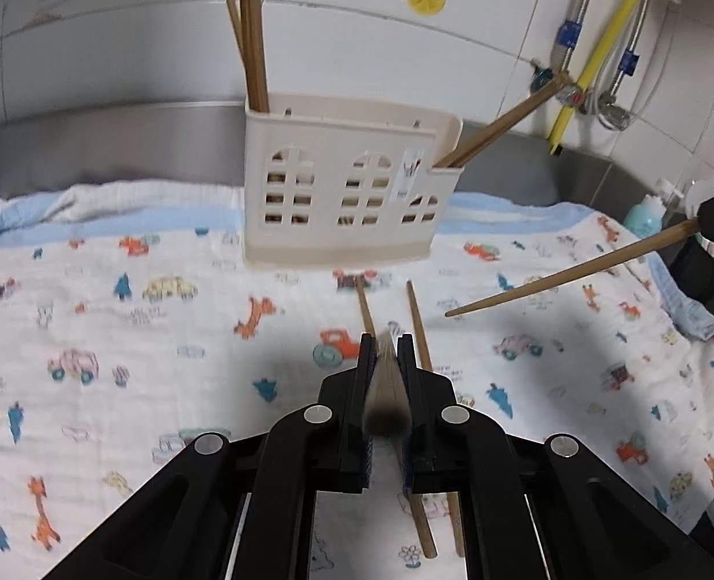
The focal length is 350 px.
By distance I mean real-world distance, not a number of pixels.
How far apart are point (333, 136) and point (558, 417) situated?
0.286m

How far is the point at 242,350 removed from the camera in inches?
9.85

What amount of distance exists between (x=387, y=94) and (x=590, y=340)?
1.192 ft

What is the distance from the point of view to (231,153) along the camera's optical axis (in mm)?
341

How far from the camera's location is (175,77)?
28.6 cm

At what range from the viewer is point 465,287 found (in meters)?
0.348

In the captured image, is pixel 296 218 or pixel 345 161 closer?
pixel 345 161

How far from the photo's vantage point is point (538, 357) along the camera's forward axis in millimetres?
295

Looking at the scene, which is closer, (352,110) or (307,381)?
(307,381)

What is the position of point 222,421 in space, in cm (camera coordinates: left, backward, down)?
(8.8, -20.9, 8.7)

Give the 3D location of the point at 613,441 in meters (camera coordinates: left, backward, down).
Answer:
(-0.220, -0.233, 0.142)

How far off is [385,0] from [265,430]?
0.411m

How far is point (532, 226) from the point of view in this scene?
0.469 metres

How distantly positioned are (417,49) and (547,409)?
1.303ft

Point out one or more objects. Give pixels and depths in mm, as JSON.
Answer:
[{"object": "printed cloth", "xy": [97, 344], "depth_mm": 218}, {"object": "cream utensil holder", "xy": [350, 188], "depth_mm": 275}, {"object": "chopstick", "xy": [384, 390], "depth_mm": 90}]

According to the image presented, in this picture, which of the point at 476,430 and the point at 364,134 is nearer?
the point at 476,430

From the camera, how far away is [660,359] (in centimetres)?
31.3

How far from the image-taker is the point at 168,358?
23.0 centimetres
